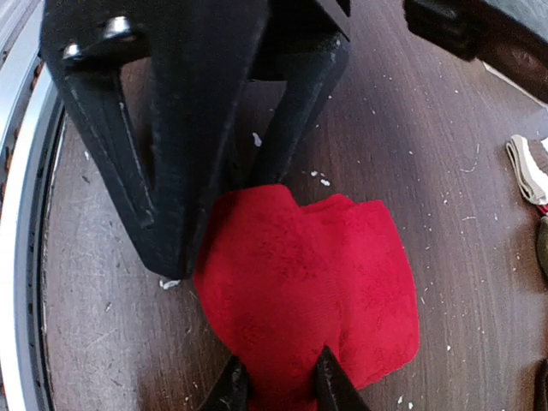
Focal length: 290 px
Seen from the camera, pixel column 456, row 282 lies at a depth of 152 millimeters.
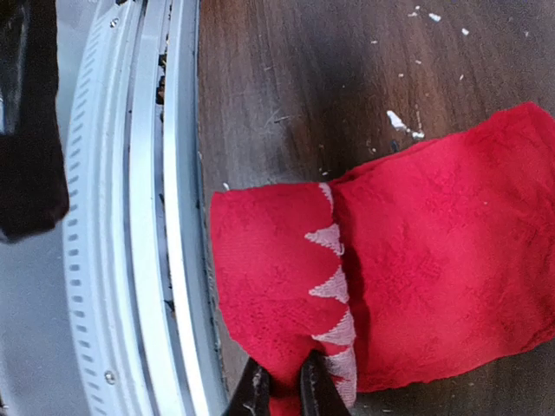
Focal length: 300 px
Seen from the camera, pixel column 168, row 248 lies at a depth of 141 millimeters.
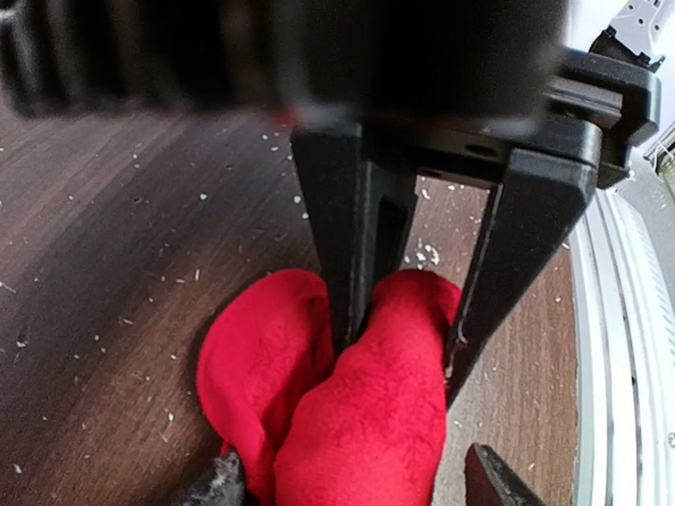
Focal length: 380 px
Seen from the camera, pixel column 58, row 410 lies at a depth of 86 millimeters.
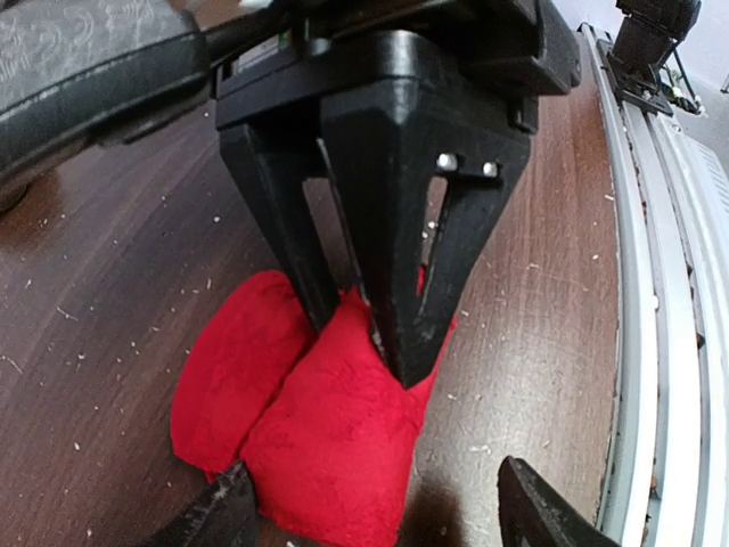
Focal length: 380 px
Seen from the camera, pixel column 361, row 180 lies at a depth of 72 millimeters.
